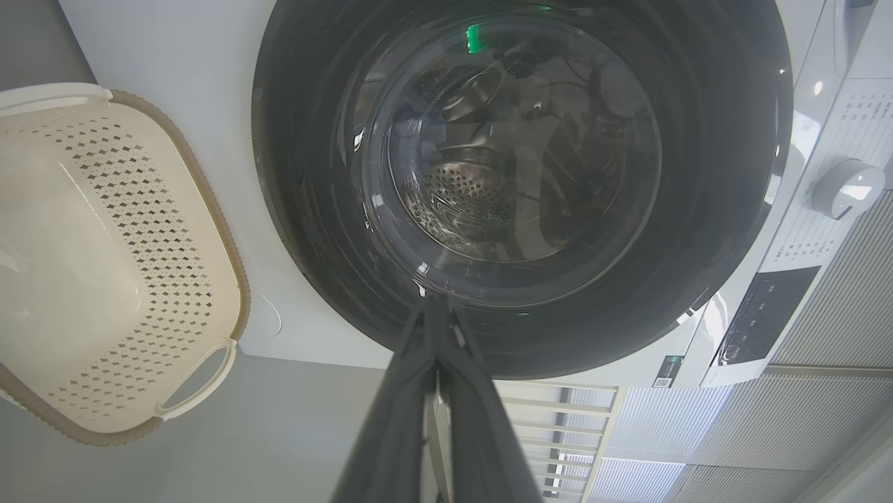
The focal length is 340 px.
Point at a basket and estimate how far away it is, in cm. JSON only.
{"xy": [175, 231], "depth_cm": 38.0}
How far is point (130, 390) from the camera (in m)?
0.327
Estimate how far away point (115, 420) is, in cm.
29.3
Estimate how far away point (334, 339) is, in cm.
48.6
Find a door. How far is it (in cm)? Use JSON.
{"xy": [292, 209], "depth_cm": 33.2}
